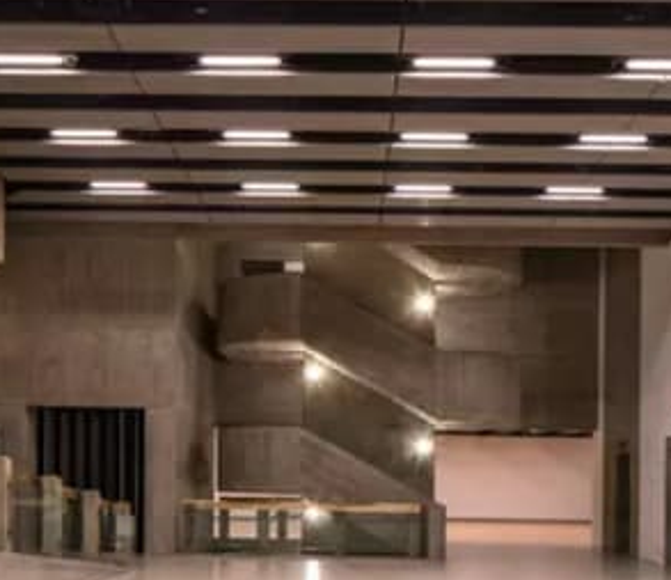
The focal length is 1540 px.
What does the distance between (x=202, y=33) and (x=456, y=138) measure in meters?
4.58

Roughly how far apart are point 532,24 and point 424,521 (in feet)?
40.5

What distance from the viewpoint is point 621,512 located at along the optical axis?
88.5 ft

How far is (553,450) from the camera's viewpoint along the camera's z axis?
3744cm

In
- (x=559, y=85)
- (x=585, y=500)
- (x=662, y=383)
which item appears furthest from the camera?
(x=585, y=500)

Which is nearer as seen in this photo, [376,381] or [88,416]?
[88,416]

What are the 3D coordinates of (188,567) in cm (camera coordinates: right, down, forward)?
(-186, 350, 1985)

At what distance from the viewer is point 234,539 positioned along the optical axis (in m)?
23.6

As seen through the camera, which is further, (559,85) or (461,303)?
(461,303)

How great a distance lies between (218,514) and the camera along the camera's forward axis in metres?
23.8

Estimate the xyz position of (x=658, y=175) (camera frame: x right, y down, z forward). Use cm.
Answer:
(376, -133, 1796)

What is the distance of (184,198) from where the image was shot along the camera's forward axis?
20.0m

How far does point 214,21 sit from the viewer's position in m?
12.0

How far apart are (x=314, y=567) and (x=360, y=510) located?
117 inches

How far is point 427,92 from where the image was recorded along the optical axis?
14275mm

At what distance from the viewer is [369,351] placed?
31024 mm

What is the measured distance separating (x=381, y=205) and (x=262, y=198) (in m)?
1.58

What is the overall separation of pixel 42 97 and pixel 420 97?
365 cm

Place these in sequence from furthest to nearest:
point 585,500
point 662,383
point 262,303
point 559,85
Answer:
point 585,500
point 262,303
point 662,383
point 559,85

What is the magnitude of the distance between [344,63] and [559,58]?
185 centimetres

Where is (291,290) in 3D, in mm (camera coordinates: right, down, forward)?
(-810, -5, 28787)

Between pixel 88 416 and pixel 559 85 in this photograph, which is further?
pixel 88 416

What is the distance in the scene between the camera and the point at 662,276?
2291 centimetres
